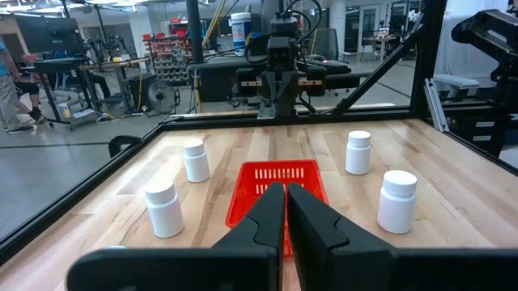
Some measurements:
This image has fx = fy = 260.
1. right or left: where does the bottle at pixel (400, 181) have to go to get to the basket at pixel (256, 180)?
left
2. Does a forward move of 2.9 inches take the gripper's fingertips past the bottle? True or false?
false
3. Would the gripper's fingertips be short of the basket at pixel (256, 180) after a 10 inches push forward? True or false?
false
